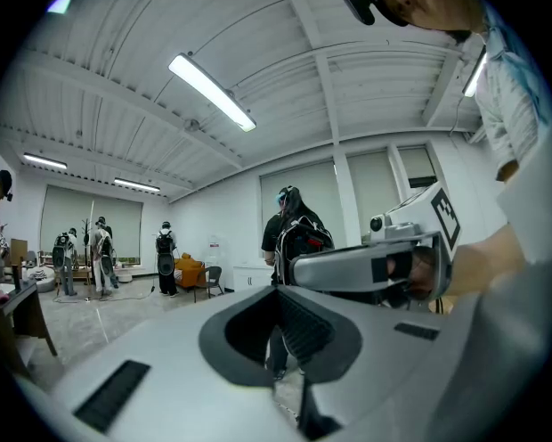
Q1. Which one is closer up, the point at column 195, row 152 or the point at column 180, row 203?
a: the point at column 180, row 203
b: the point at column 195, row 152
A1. b

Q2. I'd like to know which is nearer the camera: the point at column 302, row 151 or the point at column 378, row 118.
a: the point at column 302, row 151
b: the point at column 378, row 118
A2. b

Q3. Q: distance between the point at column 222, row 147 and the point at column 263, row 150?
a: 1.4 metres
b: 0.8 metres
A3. b

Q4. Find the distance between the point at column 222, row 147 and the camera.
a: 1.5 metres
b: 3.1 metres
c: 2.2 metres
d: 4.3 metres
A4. c

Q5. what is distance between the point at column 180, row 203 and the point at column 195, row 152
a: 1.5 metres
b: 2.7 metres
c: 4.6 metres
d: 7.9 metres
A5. b

